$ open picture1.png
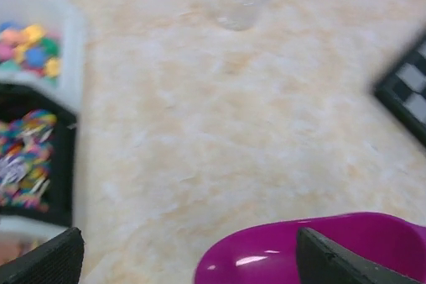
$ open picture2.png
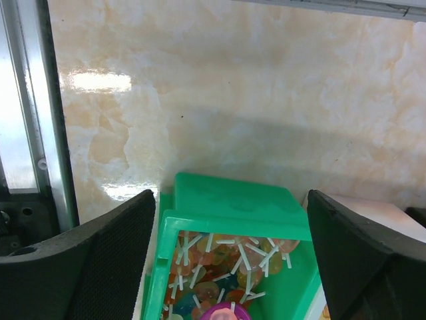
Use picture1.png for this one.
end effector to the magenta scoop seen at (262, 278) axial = 1.0 centimeters
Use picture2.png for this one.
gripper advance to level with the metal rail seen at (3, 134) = 6.4 centimeters
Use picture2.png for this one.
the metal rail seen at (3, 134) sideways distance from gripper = 16.3 centimeters to the left
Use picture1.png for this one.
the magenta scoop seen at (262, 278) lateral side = right
